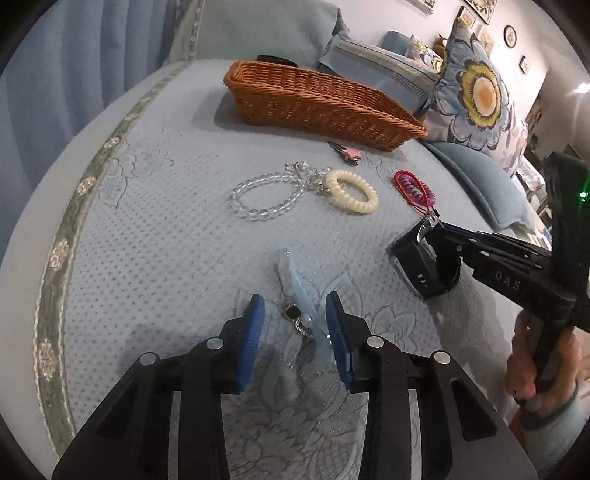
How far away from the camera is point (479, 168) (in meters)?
0.37

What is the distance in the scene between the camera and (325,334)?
0.420ft

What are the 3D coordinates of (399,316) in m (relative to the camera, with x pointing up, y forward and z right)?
(-0.053, 0.148, 0.077)

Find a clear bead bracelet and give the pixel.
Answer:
[263, 199]

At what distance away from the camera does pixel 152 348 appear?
99 millimetres

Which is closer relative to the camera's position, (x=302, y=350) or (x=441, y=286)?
(x=302, y=350)

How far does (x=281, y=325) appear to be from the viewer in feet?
0.42

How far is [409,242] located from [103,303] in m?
0.22

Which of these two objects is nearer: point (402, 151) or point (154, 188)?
point (154, 188)

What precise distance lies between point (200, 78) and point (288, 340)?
1.927 ft

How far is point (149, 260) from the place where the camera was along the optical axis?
12.9 cm

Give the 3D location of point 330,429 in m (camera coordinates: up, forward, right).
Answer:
(-0.105, 0.096, 0.021)

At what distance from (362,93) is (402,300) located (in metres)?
0.41

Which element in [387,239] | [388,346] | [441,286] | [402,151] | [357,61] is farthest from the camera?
[357,61]

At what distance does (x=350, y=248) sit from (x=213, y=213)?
10.9cm

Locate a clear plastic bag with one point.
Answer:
(300, 292)

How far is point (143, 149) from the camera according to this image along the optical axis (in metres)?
0.20

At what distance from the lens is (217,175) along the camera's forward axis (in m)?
0.19

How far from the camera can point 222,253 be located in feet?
0.48
